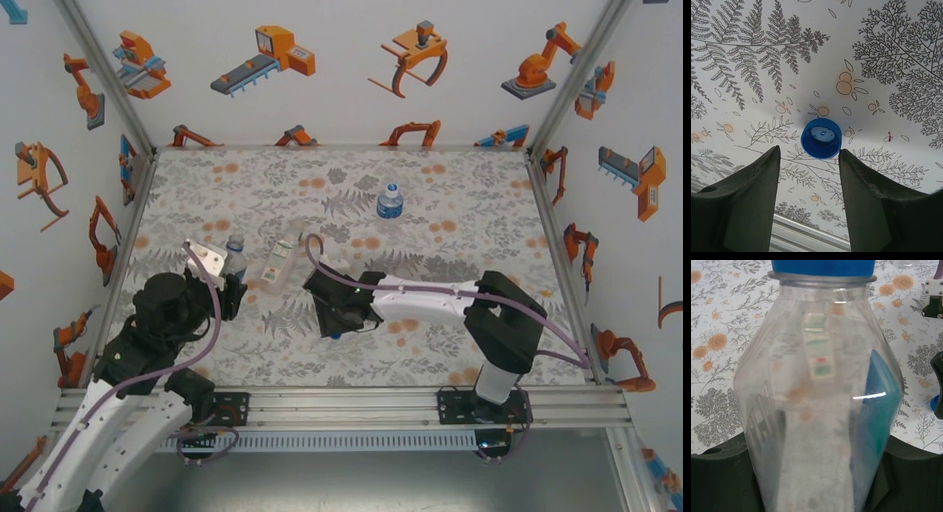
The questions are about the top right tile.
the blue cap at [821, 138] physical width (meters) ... 0.03
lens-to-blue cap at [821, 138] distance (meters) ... 0.17
